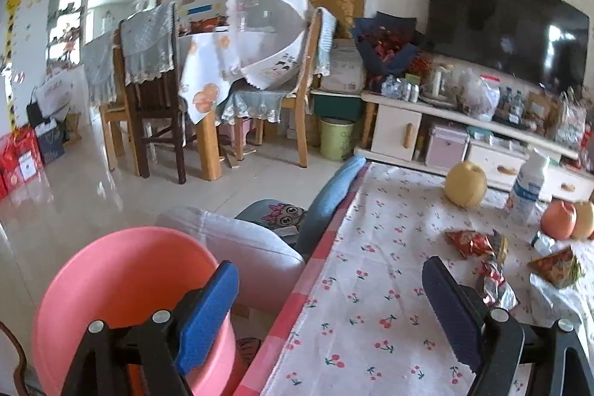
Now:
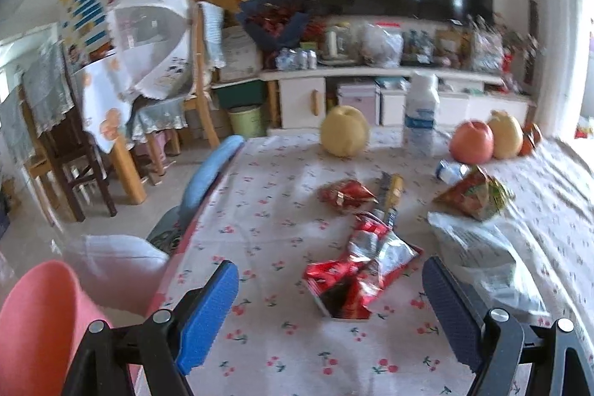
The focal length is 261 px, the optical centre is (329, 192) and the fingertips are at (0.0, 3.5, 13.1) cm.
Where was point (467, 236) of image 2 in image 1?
[552, 298]
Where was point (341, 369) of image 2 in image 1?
[464, 381]
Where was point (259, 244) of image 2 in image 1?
[399, 268]
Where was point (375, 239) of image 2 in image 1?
[497, 286]
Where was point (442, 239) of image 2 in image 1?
[536, 297]
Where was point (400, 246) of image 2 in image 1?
[511, 295]
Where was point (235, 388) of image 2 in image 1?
[380, 390]
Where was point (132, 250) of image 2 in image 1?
[265, 243]
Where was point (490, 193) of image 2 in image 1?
[571, 269]
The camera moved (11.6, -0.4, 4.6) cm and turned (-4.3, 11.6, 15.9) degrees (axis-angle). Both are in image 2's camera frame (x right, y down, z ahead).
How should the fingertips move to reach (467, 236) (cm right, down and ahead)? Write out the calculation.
Same point in image 1: (552, 298)
Lens distortion: too large to triangulate
Depth by eye ≈ 22.4 cm
Right of the camera ≈ 13.3 cm
Down from the camera ≈ 4.3 cm
From the fingertips = (right, down, depth) − fingertips = (13.3, 4.3, 22.4) − (0.0, 3.5, 13.1) = (13.3, 0.8, 9.3) cm
If I closed now, would that point be between the fingertips? no
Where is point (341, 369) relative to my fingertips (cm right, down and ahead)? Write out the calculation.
Same point in image 1: (464, 381)
Lens distortion: too large to triangulate
Depth by eye ≈ 15.3 cm
Right of the camera ≈ 0.8 cm
Down from the camera ≈ 12.6 cm
From the fingertips = (right, down, depth) − fingertips = (0.8, 12.6, 15.3) − (0.0, 3.5, 13.1) = (0.8, 9.1, 2.2) cm
If I closed now, would that point be between the fingertips? no
